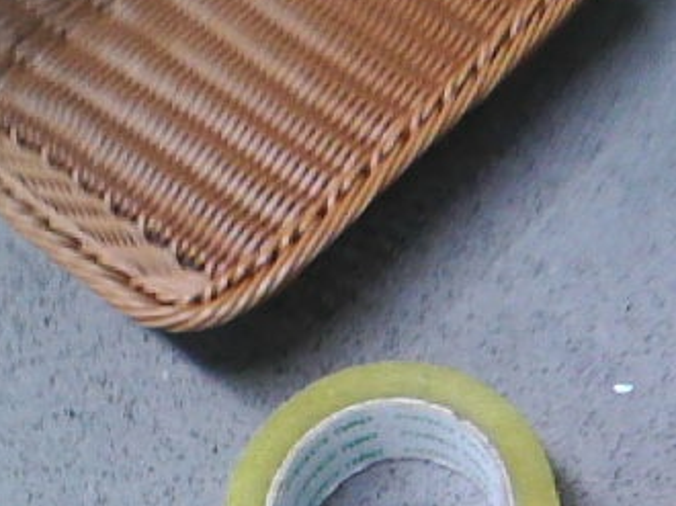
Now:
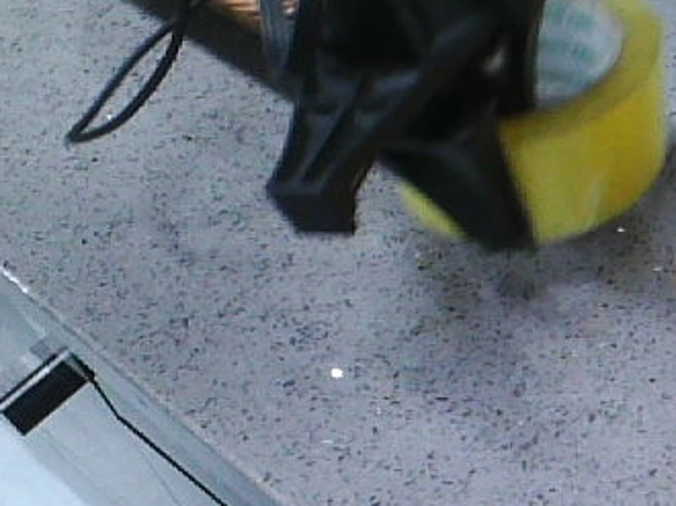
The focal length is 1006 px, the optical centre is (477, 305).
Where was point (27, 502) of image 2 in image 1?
out of view
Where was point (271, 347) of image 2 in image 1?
out of view
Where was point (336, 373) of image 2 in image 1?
out of view
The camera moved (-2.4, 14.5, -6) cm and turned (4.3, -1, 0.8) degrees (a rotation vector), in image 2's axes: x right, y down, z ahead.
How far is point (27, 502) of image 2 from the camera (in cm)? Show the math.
Match in image 1: out of view, so can't triangulate
Depth ≈ 125.1 cm
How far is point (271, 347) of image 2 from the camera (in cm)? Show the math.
Match in image 1: out of view, so can't triangulate
Depth ≈ 39.0 cm
